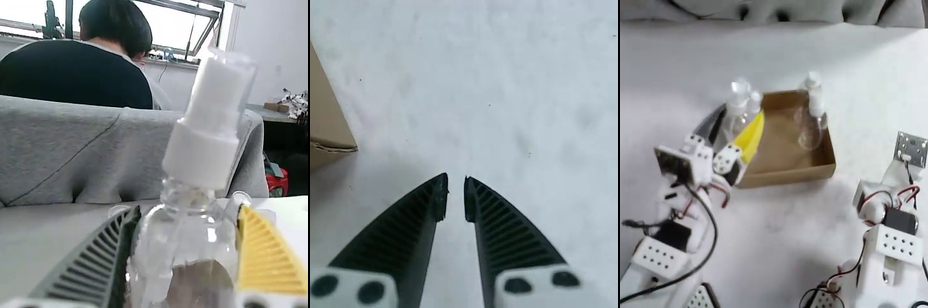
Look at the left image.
The range from the camera to the bottle at column 185, row 247 is 0.099 m.
The spot at pixel column 191, row 72 has a depth from the camera of 1.923 m.
Measured from the camera, the spot at pixel column 287, row 81 is 2.043 m away.
The camera sees the spot at pixel column 32, row 29 at a depth of 1.582 m.
